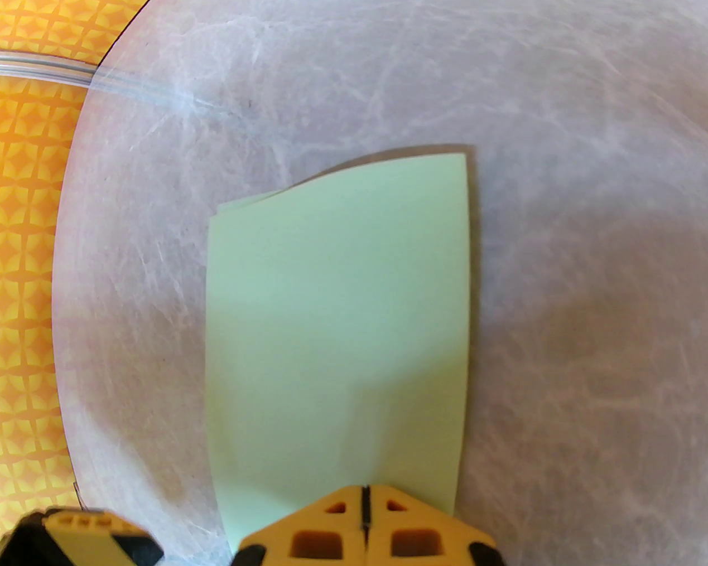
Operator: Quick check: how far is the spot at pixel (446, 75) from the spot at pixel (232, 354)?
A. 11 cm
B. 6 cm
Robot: A.
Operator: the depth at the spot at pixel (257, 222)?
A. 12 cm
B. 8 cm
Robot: A.
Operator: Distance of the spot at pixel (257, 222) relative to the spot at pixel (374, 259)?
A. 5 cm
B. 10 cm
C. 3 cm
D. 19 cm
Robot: A.
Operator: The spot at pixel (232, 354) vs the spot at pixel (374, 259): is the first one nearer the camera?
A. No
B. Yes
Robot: A.
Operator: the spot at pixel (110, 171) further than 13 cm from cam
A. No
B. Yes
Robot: B.
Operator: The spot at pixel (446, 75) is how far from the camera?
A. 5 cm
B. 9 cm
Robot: B.
